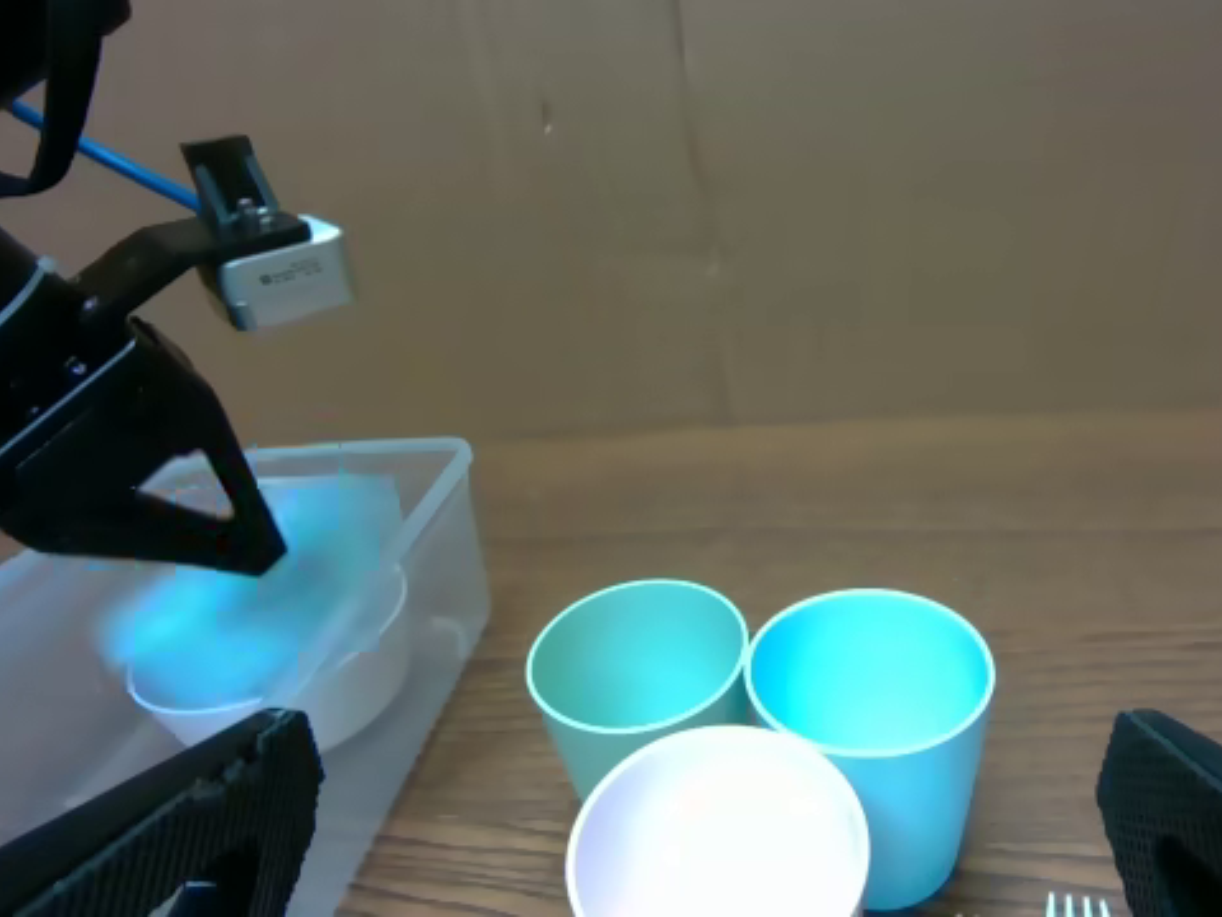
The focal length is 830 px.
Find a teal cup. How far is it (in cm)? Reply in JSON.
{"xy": [871, 676], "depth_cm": 29.6}
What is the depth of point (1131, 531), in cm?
44.9
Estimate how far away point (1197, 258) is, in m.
0.53
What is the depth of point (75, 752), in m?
0.37
